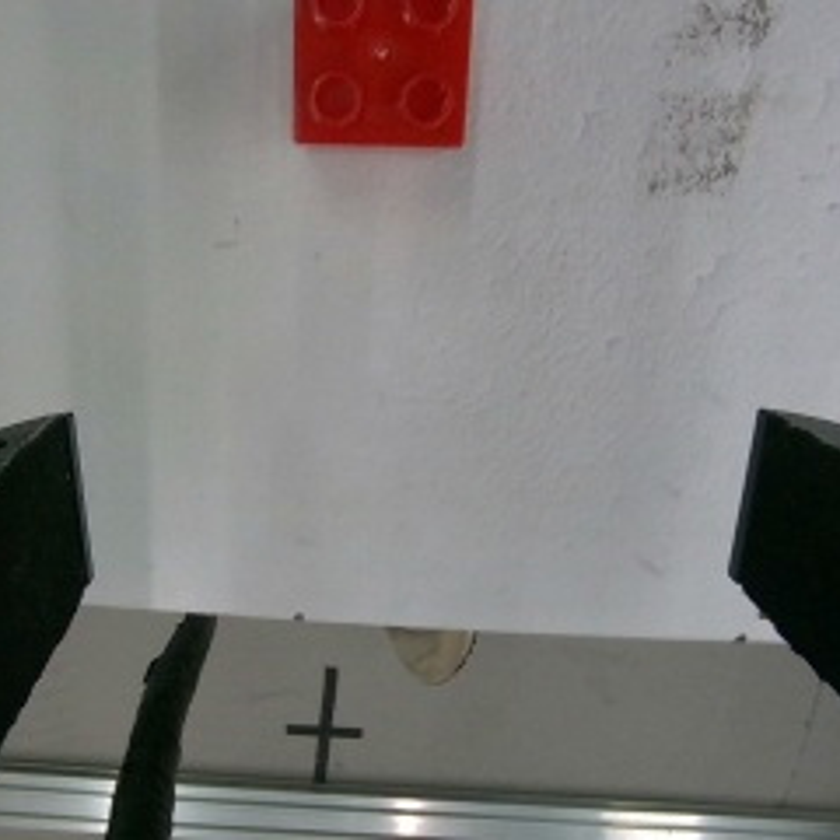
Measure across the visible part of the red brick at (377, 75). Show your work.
Real span ≈ 3.1 cm
Edges: (295, 75), (467, 75)
Span in pixels = 467 - 295 = 172 px
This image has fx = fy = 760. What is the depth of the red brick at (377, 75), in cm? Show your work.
Depth = focal length × real span / span in pixels = 760 × 3.1 / 172 = 13.7 cm
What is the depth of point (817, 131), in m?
0.183
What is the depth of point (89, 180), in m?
0.183
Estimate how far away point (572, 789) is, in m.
0.695
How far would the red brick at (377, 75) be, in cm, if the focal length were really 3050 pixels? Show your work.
Depth = focal length × real span / span in pixels = 3050 × 3.1 / 172 = 55.0 cm
